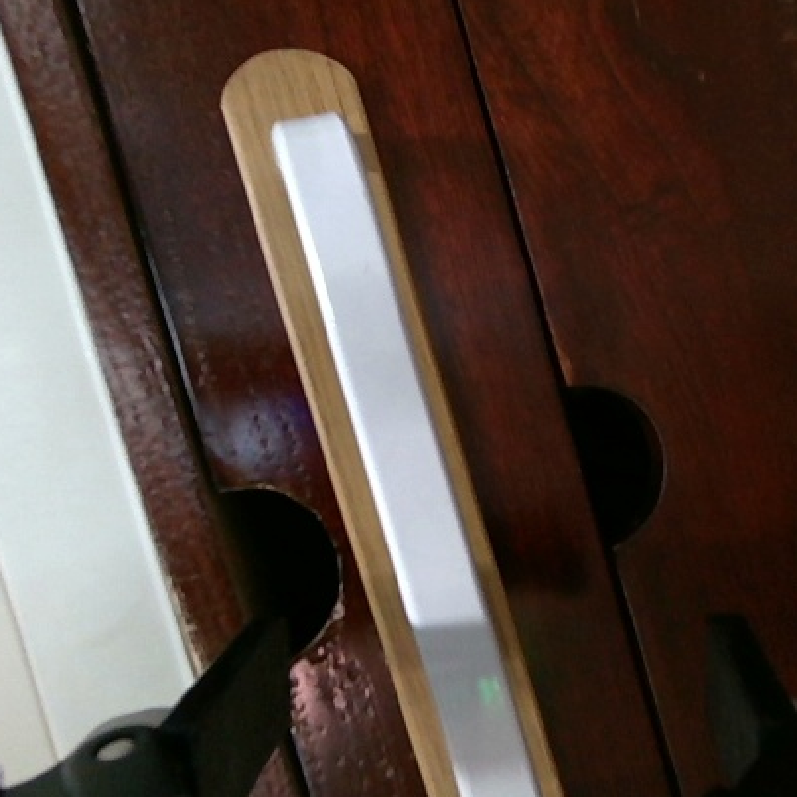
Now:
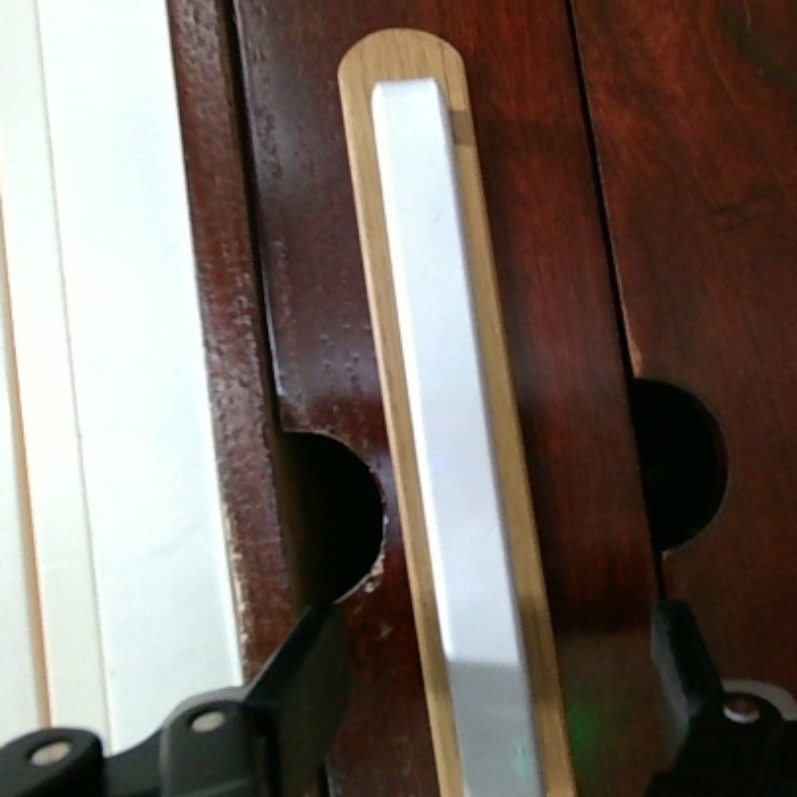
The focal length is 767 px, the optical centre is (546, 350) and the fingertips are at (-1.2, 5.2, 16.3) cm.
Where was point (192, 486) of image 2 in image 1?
[128, 564]
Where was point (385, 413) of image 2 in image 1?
[325, 455]
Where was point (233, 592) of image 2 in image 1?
[193, 665]
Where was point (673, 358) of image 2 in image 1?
[602, 361]
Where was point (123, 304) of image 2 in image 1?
[16, 383]
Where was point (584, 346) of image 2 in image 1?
[515, 361]
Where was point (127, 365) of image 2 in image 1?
[32, 449]
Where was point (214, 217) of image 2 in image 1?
[105, 276]
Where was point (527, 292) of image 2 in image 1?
[452, 315]
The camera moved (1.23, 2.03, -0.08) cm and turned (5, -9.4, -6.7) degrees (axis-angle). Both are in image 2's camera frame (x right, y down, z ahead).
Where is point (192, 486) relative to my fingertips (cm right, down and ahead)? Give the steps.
Same point in image 1: (128, 564)
Lens distortion: small
Corrected for the turn = (128, 564) rotated by (-5, 9.4, 6.7) degrees = (247, 578)
Disparity in y = 578 − 486 = 92 px
Pixels from centre = 578 − 350 = 228 px
Depth = (focal length × move down − pixels from centre × move ahead) / disparity = (767 × 2.03 − 228 × (-0.08)) / 92 = (1557.01 − (-18.24)) / 92 = 1575.25 / 92 = 17.1 cm
Right of the camera = (x − centre x) × depth / focal length = (192 − 546) × 17.1 / 767 = -7.9 cm
Down from the camera = (y − centre y) × depth / focal length = (486 − 350) × 17.1 / 767 = 3.0 cm
Offset = (right, down, depth) − fingertips = (-7.9, 3.0, 17.1) − (-1.2, 5.2, 16.3) = (-6.7, -2.2, 0.8) cm
If I closed now, would that point be between the fingertips? no
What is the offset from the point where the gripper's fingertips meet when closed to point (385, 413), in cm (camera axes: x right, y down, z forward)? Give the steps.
Same point in image 1: (325, 455)
Lens distortion: small
Corrected for the turn = (325, 455) rotated by (-5, 9.4, 6.7) degrees = (440, 500)
Disparity in y = 500 − 413 = 87 px
Pixels from centre = 500 − 350 = 150 px
Depth = (focal length × move down − pixels from centre × move ahead) / disparity = (767 × 2.03 − 150 × (-0.08)) / 87 = (1557.01 − (-12)) / 87 = 1569.01 / 87 = 18.0 cm
Right of the camera = (x − centre x) × depth / focal length = (385 − 546) × 18.0 / 767 = -3.8 cm
Down from the camera = (y − centre y) × depth / focal length = (413 − 350) × 18.0 / 767 = 1.5 cm
Offset = (right, down, depth) − fingertips = (-3.8, 1.5, 18.0) − (-1.2, 5.2, 16.3) = (-2.6, -3.7, 1.7) cm
If I closed now, would that point be between the fingertips? no
